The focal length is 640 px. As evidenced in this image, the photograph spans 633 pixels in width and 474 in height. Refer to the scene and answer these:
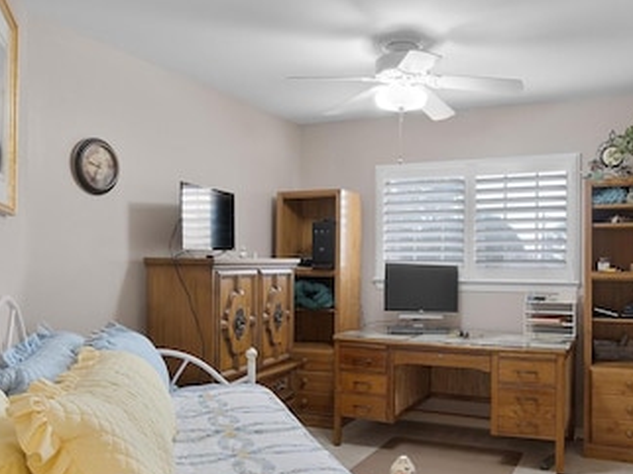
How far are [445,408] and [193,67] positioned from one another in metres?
3.08

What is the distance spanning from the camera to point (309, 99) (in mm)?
4724

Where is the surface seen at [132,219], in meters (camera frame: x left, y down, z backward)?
(1.06, -0.09, -3.84)

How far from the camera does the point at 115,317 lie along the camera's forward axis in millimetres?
3684

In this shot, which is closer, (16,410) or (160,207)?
(16,410)

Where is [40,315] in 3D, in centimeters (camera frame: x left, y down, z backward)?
(134, 39, -323)

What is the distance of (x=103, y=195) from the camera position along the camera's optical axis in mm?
3650

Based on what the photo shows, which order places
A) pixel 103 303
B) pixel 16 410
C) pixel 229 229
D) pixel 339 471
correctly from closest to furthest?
pixel 16 410 < pixel 339 471 < pixel 103 303 < pixel 229 229

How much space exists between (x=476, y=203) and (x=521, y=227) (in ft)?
1.31

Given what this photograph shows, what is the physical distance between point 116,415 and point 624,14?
289cm

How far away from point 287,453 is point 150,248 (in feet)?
7.11

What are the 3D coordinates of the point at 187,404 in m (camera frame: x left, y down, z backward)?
(0.55, 0.72, -2.76)

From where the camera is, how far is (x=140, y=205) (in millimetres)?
3900

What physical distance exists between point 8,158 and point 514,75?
2909 mm

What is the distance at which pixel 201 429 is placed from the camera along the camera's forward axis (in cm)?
240

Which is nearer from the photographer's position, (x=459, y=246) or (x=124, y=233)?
(x=124, y=233)

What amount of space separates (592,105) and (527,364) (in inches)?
78.8

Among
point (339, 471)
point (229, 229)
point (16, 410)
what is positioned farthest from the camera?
point (229, 229)

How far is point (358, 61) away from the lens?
3843 millimetres

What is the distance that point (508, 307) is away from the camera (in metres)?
4.74

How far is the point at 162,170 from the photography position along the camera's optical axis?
4.08 meters

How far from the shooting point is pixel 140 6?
317 cm

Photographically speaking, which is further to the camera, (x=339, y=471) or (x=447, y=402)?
(x=447, y=402)
